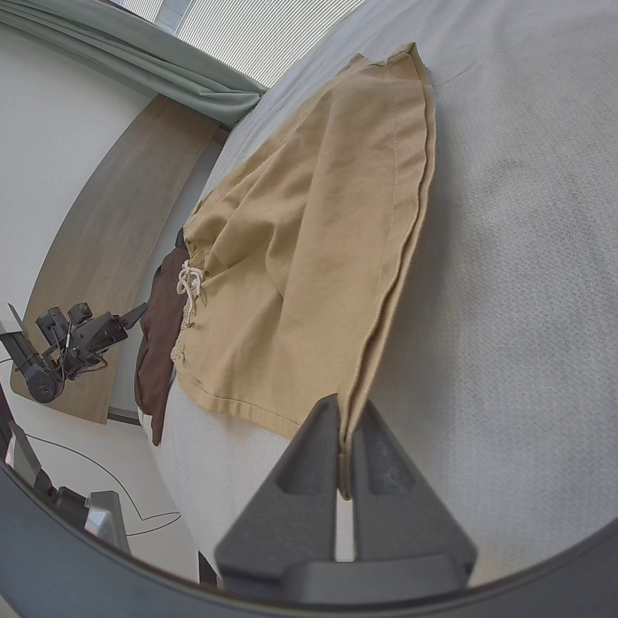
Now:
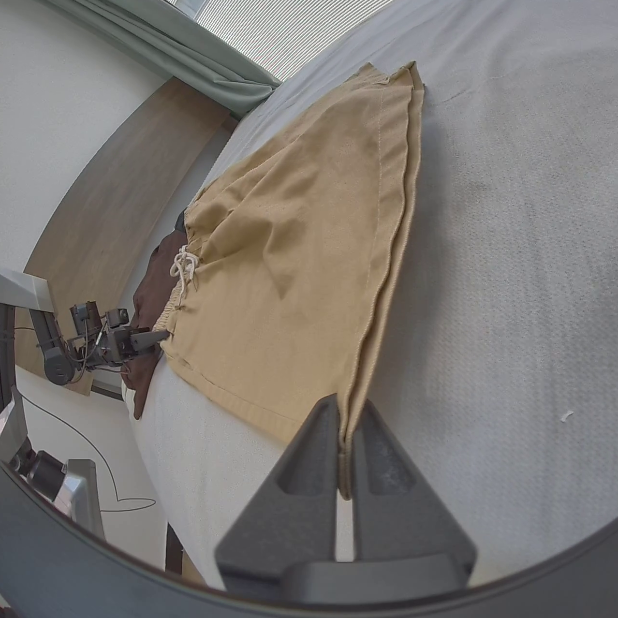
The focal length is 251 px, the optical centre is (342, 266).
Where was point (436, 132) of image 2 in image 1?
[448, 112]
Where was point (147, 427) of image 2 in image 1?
[167, 451]
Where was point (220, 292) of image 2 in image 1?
[228, 309]
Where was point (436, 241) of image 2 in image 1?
[470, 229]
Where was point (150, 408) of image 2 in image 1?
[168, 431]
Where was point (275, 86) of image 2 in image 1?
[263, 92]
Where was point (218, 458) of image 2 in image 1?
[245, 488]
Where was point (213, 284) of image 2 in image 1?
[221, 297]
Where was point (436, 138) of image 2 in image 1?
[450, 118]
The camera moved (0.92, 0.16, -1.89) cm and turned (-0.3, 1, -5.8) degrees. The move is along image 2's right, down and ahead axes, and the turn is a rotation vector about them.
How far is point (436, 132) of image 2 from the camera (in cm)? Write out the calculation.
Same point in image 1: (448, 112)
Lens distortion: too large to triangulate
Depth by eye ≈ 16.1 cm
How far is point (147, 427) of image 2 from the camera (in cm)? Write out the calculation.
Same point in image 1: (167, 451)
Lens distortion: too large to triangulate
Depth by eye ≈ 32.4 cm
